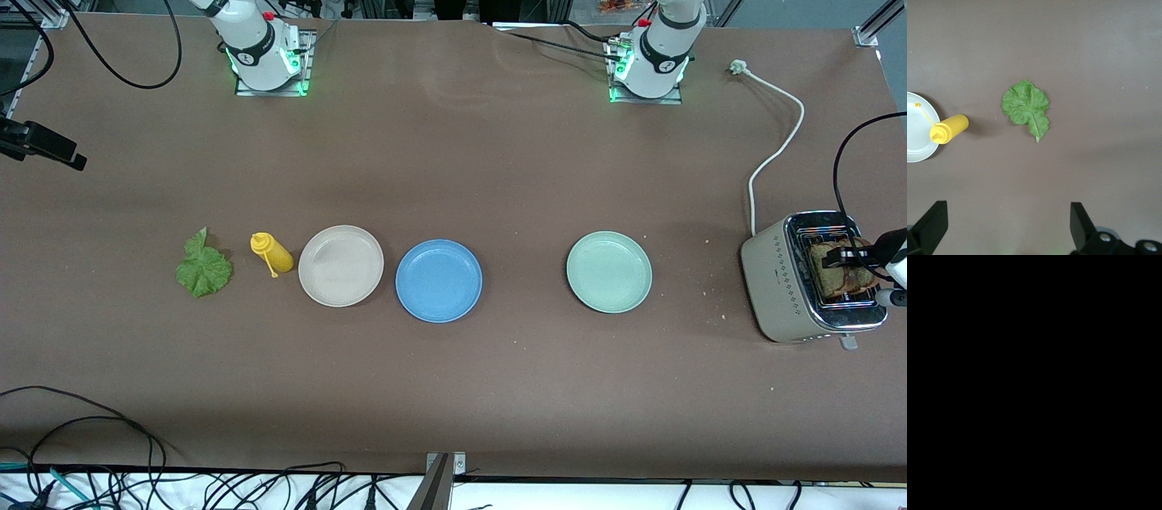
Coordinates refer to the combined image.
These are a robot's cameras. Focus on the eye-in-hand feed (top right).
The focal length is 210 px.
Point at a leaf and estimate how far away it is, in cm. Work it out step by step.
Location: (1026, 105)
Edge pixels: (1008, 90), (1049, 124)
Size in pixels = sqrt((1049 - 1008)^2 + (124 - 90)^2) = 53 px
True size ≈ 14.3 cm
Depth = focal length * true size / size in pixels = 210 * 14.3 / 53 = 56.7 cm
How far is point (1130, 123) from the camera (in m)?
0.579
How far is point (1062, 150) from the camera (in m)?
0.600
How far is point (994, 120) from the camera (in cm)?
58.7
